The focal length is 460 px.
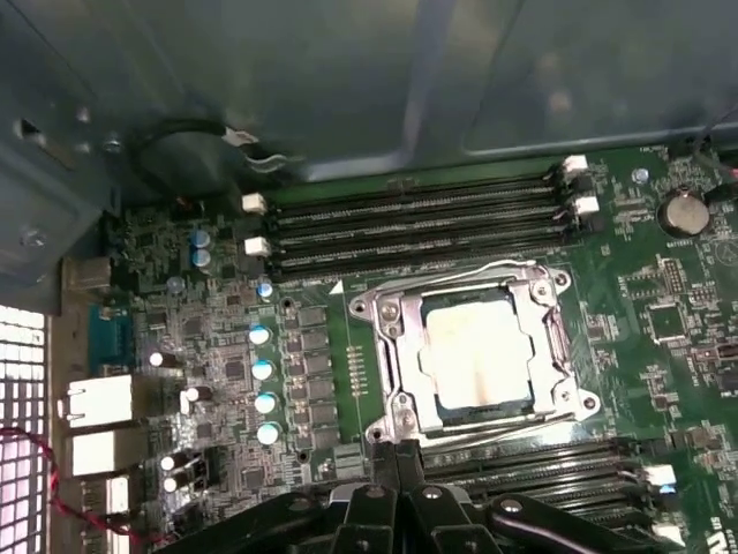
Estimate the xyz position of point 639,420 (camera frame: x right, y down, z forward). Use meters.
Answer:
(0.120, 0.061, 0.199)

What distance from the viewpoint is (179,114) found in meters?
0.160

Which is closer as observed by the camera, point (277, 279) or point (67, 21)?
point (67, 21)

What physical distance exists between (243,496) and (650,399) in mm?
181

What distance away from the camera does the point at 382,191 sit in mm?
218

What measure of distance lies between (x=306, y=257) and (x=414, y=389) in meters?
0.076

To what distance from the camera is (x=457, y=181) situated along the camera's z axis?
22.2 cm

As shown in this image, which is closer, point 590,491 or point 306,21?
point 306,21

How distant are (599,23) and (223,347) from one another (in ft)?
0.611

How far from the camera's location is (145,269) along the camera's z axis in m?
0.210

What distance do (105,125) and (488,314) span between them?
164 mm

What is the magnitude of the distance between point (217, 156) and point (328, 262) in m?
0.065

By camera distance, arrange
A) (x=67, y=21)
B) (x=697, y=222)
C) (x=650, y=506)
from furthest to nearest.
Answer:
(x=697, y=222), (x=650, y=506), (x=67, y=21)

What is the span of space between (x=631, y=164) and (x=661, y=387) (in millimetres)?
108

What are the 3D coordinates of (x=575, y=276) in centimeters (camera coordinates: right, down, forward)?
(9.8, -0.3, 21.3)

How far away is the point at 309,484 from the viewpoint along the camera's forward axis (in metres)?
0.190

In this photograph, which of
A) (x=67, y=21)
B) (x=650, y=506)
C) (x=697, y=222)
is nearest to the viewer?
(x=67, y=21)

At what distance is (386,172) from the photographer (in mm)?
223

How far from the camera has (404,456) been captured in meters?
0.140

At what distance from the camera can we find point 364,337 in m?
0.204

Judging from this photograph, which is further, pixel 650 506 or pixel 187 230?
pixel 187 230

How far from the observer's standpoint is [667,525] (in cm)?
17.3

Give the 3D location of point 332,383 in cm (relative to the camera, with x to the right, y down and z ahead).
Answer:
(-1.4, 4.3, 19.5)
